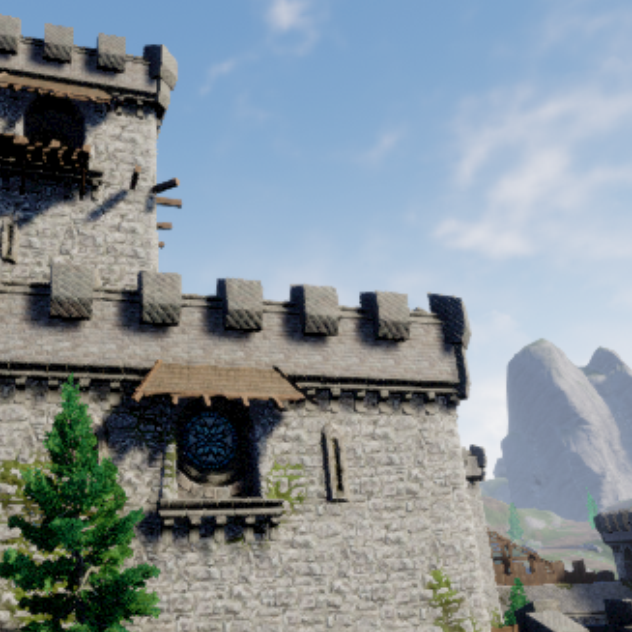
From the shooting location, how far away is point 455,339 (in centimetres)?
2560

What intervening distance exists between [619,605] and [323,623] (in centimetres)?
1406

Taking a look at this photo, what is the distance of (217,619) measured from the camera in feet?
60.4

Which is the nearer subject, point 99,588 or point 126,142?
point 99,588

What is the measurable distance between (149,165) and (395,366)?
50.5 ft

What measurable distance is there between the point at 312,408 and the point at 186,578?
7315 millimetres

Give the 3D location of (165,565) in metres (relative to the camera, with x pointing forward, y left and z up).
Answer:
(18.30, 4.73, -7.80)

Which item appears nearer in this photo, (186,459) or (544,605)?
(186,459)

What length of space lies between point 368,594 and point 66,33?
2812 centimetres

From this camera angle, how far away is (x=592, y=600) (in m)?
63.9

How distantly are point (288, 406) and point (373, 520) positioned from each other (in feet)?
16.2

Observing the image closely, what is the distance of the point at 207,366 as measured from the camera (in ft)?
68.6

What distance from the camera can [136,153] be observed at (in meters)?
29.6

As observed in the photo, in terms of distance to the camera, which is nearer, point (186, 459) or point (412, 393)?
point (186, 459)

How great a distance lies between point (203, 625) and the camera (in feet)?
59.6

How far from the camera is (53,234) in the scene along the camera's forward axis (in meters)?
26.2

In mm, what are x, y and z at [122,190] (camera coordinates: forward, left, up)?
(28543, 9245, 5916)

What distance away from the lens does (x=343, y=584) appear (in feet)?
67.6

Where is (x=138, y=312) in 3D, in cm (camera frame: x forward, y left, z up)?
(2056, 617, 12)

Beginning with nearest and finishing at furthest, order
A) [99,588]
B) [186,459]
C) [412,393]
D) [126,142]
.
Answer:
[99,588]
[186,459]
[412,393]
[126,142]

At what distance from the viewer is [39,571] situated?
13137 millimetres

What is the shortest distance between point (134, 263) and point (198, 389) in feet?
33.0

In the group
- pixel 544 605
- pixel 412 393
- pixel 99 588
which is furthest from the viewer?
pixel 544 605
